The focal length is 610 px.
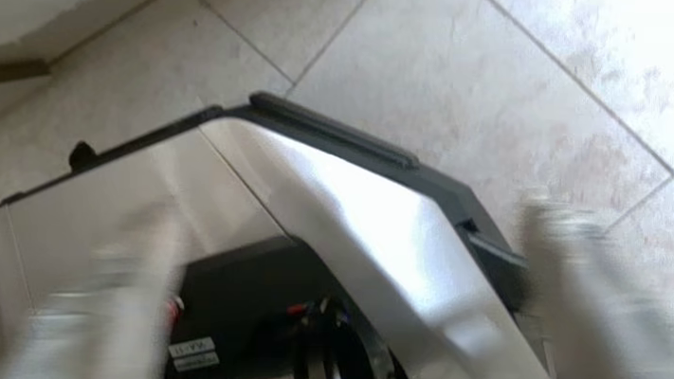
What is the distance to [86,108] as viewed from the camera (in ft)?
2.342

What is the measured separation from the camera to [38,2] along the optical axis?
414mm

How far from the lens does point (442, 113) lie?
63.3 centimetres

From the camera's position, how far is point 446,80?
623 millimetres

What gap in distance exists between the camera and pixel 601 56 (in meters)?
0.589

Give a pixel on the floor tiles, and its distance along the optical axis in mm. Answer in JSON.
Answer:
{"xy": [548, 30], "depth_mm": 593}

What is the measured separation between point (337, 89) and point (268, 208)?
0.859 ft

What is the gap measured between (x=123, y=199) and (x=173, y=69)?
27.6cm

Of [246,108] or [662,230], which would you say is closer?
[246,108]

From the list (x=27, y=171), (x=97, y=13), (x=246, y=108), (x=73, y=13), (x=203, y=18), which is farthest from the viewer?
(x=27, y=171)

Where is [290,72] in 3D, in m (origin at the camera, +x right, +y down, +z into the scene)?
(-0.050, -0.121, 0.654)

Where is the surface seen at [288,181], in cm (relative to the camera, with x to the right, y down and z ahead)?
(-3.3, -0.5, 41.0)

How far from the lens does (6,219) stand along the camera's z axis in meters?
0.472

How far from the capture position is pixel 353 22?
62.7 centimetres

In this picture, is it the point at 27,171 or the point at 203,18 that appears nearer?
the point at 203,18

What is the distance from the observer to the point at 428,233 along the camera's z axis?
419 millimetres

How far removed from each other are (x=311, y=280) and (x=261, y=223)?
5.5 centimetres

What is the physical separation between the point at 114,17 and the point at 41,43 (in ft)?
0.330
